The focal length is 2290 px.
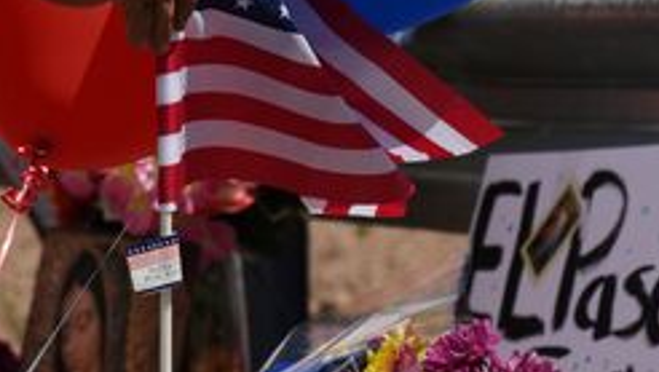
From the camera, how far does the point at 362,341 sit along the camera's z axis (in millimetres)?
3387

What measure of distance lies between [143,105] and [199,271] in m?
0.91

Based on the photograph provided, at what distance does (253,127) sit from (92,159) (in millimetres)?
402

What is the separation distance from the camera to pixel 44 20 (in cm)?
331

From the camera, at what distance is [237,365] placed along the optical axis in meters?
4.26

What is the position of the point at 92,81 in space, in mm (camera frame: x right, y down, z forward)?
(-343, -151, 3298)

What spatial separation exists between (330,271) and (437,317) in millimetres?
4953

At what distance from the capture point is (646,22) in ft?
14.1

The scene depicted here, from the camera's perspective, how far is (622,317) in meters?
3.55

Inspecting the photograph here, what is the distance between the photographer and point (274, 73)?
3089 mm

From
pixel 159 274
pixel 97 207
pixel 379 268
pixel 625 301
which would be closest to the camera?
pixel 159 274

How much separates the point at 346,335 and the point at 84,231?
2.91 feet

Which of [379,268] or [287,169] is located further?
[379,268]

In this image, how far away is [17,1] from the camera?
3330 mm

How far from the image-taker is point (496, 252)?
3.81 metres

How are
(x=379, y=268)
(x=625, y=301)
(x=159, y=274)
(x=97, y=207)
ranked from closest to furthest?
(x=159, y=274), (x=625, y=301), (x=97, y=207), (x=379, y=268)

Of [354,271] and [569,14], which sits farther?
[354,271]

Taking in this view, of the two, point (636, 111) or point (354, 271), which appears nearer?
point (636, 111)

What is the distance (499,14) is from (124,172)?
0.92 metres

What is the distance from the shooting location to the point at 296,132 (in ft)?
10.3

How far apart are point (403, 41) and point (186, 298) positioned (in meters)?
0.80

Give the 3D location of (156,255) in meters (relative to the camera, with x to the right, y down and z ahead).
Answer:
(-0.21, 0.09, 2.84)

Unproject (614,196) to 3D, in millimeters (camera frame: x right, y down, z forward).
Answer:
(452, 17, 3684)
